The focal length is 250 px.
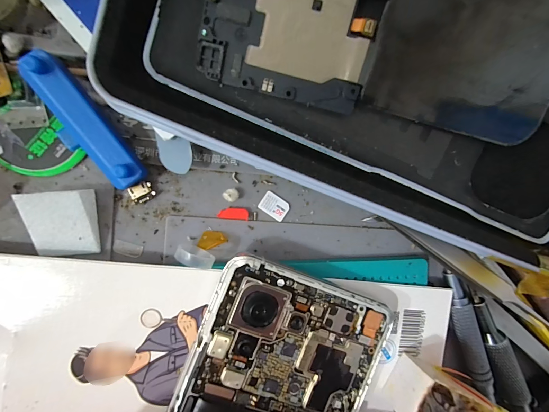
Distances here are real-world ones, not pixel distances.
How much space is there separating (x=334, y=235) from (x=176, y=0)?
0.104 metres

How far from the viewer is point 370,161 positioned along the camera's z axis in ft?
0.298

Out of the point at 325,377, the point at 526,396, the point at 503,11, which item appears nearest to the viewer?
the point at 503,11

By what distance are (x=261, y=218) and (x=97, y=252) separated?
2.58 inches

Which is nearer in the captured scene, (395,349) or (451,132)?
(451,132)

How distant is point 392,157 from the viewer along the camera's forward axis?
0.300 ft

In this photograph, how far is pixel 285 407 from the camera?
0.337 feet

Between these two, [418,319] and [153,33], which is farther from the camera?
[418,319]

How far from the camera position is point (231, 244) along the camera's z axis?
109mm

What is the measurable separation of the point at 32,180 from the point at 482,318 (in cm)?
20.3

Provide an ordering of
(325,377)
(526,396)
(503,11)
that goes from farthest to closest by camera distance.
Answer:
(526,396), (325,377), (503,11)

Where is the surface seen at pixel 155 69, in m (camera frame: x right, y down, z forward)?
(-0.038, -0.044, 0.082)

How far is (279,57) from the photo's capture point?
0.082 meters

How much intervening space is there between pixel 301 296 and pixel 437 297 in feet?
0.221

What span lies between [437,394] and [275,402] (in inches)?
2.80

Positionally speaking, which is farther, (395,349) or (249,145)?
(395,349)

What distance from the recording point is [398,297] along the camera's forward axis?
11.4cm

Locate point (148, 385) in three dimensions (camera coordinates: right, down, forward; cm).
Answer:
(-5.0, 7.1, 10.1)

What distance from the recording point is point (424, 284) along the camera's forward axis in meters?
0.118

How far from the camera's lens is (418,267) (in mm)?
117

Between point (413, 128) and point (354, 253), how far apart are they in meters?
0.058

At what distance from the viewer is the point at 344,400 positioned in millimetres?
106

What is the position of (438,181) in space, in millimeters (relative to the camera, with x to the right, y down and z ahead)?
(60, -9, 94)
